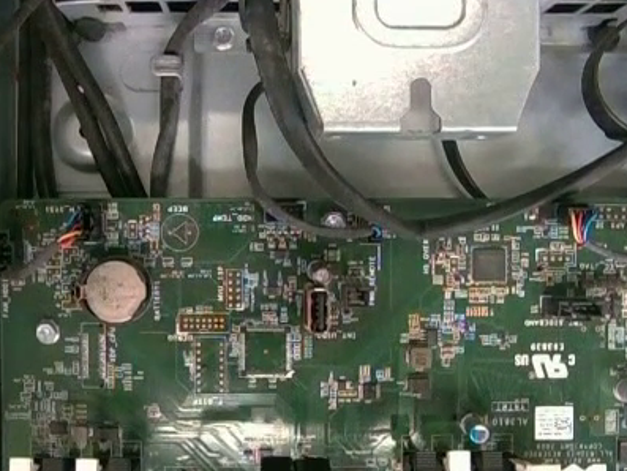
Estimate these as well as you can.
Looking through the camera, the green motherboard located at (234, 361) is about 21 centimeters away.
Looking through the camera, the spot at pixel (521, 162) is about 23 centimeters away.
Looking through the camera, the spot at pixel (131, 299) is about 20 centimeters away.
